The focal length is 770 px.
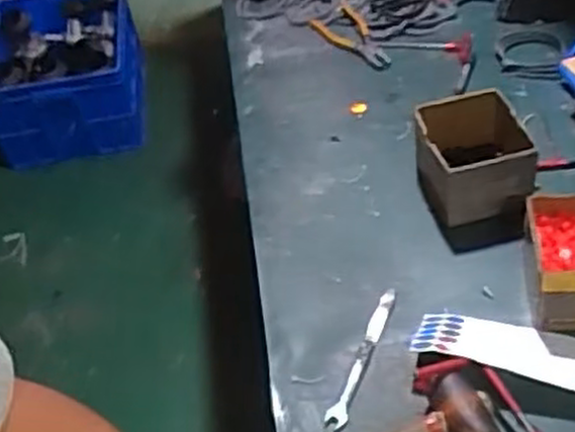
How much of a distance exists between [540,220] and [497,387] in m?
0.22

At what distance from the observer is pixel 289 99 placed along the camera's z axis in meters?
1.31

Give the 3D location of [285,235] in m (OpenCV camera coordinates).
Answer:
(0.001, 0.028, 1.090)

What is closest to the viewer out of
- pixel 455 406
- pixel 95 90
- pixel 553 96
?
pixel 455 406

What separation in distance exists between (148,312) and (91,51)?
906 millimetres

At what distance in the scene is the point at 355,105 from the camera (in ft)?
4.15

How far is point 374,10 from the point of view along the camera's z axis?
4.726ft

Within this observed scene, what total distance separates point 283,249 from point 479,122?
32.5 centimetres

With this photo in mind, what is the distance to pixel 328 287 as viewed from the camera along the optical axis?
1.01 meters

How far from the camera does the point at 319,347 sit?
3.113 feet

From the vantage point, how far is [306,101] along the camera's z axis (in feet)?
4.26

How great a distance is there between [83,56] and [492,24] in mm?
1530

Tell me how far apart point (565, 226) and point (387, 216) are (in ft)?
0.84

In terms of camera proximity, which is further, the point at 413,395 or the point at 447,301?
the point at 447,301

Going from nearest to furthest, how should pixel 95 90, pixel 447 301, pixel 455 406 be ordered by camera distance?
pixel 455 406 → pixel 447 301 → pixel 95 90

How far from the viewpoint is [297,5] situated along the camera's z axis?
4.933 feet

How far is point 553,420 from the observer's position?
81.6cm

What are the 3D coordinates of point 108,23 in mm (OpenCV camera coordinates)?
(-563, -616, 2606)

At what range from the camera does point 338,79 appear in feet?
4.39

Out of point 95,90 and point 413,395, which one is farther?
point 95,90

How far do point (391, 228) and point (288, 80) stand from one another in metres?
0.41

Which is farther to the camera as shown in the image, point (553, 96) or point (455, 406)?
point (553, 96)

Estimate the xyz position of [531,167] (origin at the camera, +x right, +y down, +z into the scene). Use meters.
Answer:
(0.319, -0.063, 0.978)
